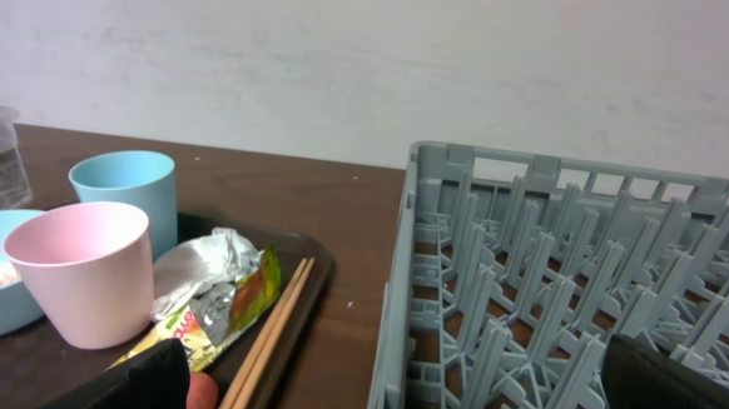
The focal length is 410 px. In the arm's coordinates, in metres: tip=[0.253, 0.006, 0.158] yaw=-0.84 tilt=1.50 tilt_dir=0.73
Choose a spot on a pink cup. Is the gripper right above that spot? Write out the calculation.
Pink cup: at (79, 249)
Where the gripper would land: below the image
Offset right in the image ≈ -0.223 m
Offset up in the image ≈ 0.175 m
Image right, in the arm's axes = (cos(yaw), sin(yaw)) = (cos(-0.84), sin(-0.84)) = (0.667, -0.745)
Image up, in the arm's axes = (-sin(yaw), cos(yaw)) = (0.745, 0.667)
Move = offset right * image right + offset up * image up = -0.223 * (0.667, -0.745) + 0.175 * (0.745, 0.667) = (-0.018, 0.283) m
Target = tip + move = (0.253, 0.006) + (-0.018, 0.283) = (0.235, 0.289) m
Length of the move = sqrt((-0.018)^2 + 0.283^2) = 0.284 m
Lined up (within 0.02 m)? 0.284 >= 0.02, so no
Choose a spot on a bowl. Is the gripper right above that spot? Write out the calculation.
Bowl: at (20, 310)
Where the gripper would land: below the image
Offset right in the image ≈ -0.247 m
Offset up in the image ≈ 0.141 m
Image right, in the arm's axes = (cos(yaw), sin(yaw)) = (cos(-0.84), sin(-0.84)) = (0.667, -0.745)
Image up, in the arm's axes = (-sin(yaw), cos(yaw)) = (0.745, 0.667)
Move = offset right * image right + offset up * image up = -0.247 * (0.667, -0.745) + 0.141 * (0.745, 0.667) = (-0.060, 0.278) m
Target = tip + move = (0.253, 0.006) + (-0.060, 0.278) = (0.193, 0.284) m
Length of the move = sqrt((-0.060)^2 + 0.278^2) = 0.284 m
Lined up (within 0.02 m)? 0.284 >= 0.02, so no
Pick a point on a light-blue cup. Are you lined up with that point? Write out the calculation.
Light-blue cup: at (143, 191)
Where the gripper would land: below the image
Offset right in the image ≈ -0.201 m
Offset up in the image ≈ 0.227 m
Image right, in the arm's axes = (cos(yaw), sin(yaw)) = (cos(-0.84), sin(-0.84)) = (0.667, -0.745)
Image up, in the arm's axes = (-sin(yaw), cos(yaw)) = (0.745, 0.667)
Move = offset right * image right + offset up * image up = -0.201 * (0.667, -0.745) + 0.227 * (0.745, 0.667) = (0.035, 0.301) m
Target = tip + move = (0.253, 0.006) + (0.035, 0.301) = (0.288, 0.307) m
Length of the move = sqrt(0.035^2 + 0.301^2) = 0.303 m
Lined up (within 0.02 m)? 0.303 >= 0.02, so no
